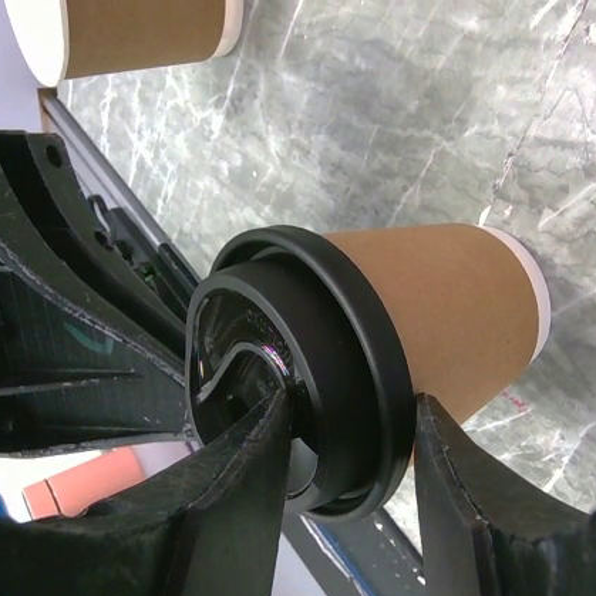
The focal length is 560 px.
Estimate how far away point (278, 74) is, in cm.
27.8
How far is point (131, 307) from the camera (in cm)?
19.2
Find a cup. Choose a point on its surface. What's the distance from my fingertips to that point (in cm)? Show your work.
Where the fingertips would meet: at (351, 408), depth ≈ 14.9 cm
Cup: at (71, 39), depth ≈ 23.3 cm
Forward = object depth - fingertip depth = 23.3 - 14.9 = 8.4 cm
Right of the fingertips ≈ -12.1 cm
Down from the fingertips ≈ -14.5 cm
Straight-line distance = sqrt(forward^2 + right^2 + down^2) = sqrt(8.4^2 + (-12.1)^2 + (-14.5)^2) = 20.7 cm
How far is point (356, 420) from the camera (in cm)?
13.5
